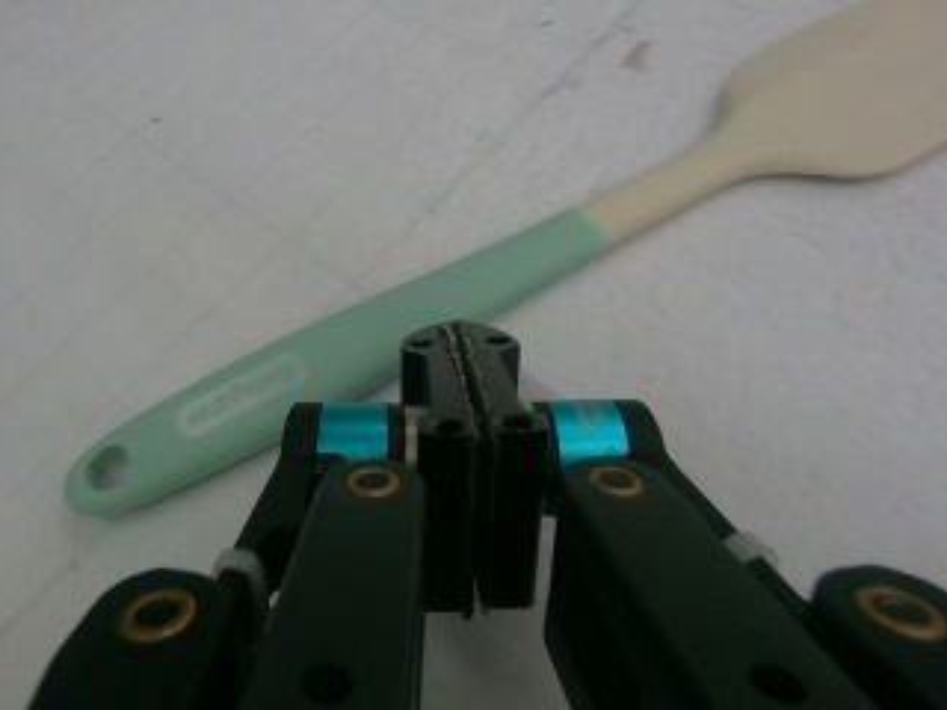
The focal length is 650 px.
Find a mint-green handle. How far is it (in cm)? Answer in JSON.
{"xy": [329, 362], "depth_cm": 10.3}
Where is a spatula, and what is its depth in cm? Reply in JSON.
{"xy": [892, 78], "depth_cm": 13.4}
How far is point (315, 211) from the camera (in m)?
0.140
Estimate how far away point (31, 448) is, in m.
0.122
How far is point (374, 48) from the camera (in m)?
0.165
